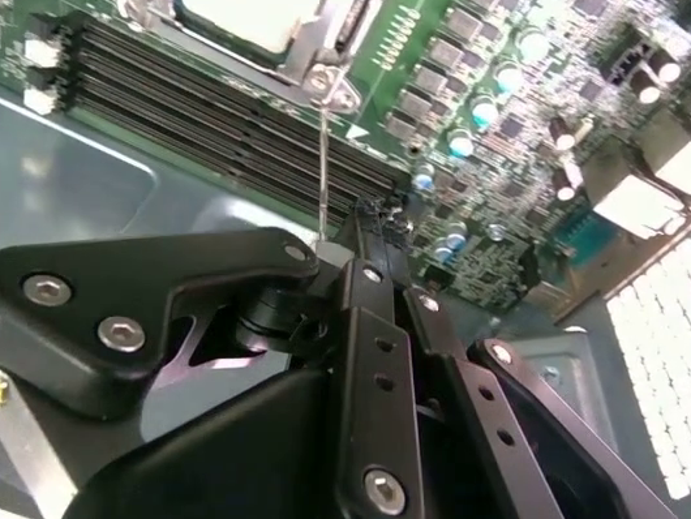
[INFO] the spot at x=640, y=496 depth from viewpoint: 0.088 meters
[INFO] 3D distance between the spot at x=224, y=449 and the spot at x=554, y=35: 0.167 meters
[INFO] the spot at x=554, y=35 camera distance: 0.172 meters
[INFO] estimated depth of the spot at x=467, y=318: 0.252 meters
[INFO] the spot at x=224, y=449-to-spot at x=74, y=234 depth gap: 0.116 meters
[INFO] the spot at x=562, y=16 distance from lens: 0.169 meters
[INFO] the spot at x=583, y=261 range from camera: 0.214 meters
